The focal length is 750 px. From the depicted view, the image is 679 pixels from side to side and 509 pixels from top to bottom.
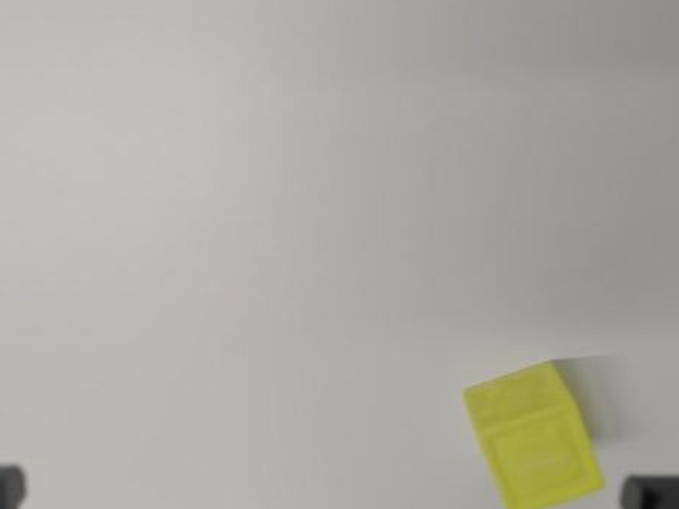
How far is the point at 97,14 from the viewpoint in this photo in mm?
399

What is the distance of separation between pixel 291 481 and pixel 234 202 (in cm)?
17.9

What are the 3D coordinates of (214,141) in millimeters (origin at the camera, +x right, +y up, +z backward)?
(-68, 61, -413)

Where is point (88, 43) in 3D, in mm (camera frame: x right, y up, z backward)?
(-132, 111, -402)

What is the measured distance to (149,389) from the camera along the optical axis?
45.1 cm

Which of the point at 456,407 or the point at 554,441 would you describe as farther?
the point at 456,407

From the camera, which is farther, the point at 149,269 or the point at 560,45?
the point at 149,269

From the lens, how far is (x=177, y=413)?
45.5 cm

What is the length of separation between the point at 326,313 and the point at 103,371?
140 mm

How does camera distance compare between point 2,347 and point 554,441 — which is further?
point 2,347

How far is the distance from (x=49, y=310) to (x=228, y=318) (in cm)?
10.5

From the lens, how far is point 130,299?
17.19 inches

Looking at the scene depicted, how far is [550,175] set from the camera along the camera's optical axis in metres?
0.412

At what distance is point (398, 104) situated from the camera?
0.405m

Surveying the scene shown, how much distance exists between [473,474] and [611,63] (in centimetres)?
24.9

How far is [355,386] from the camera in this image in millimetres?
446

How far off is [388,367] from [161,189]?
0.545 ft

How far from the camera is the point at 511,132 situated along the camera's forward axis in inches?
16.03

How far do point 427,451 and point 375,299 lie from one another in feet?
0.340

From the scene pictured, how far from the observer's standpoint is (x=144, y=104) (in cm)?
40.9

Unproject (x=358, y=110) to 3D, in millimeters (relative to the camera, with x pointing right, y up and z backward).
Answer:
(10, 77, -407)
